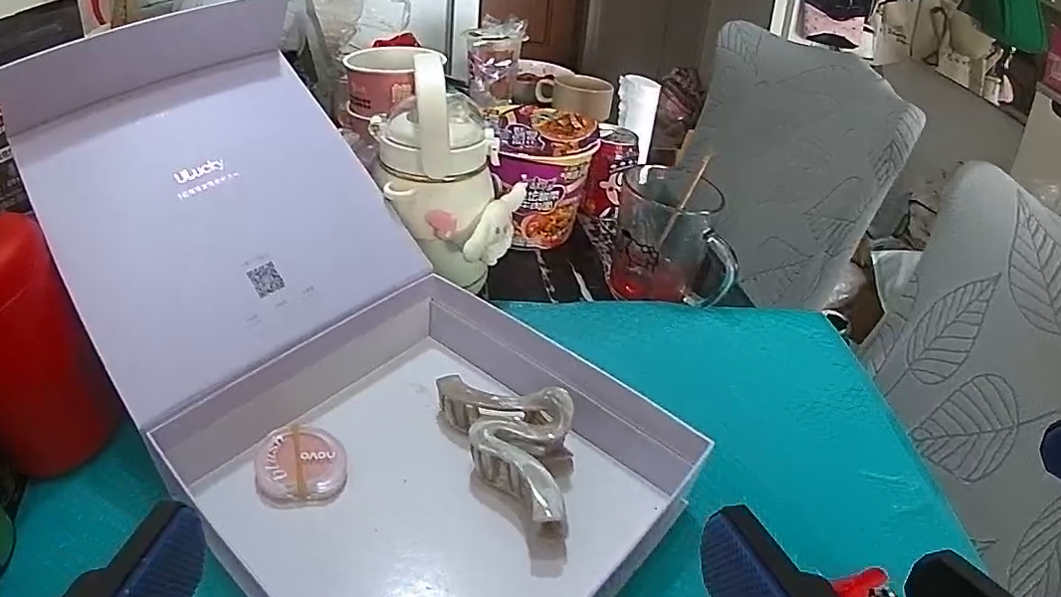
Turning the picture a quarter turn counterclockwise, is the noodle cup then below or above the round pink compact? above
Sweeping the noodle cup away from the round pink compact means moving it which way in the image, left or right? right
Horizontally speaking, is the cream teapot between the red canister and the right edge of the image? yes
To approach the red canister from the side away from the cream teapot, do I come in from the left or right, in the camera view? left
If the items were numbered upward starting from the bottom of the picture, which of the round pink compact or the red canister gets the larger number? the red canister
